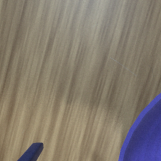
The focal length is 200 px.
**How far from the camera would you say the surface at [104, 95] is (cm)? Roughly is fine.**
Around 17cm.

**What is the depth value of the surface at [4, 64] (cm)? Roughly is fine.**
Around 20cm.

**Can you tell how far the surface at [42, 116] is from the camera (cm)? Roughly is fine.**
Around 19cm.

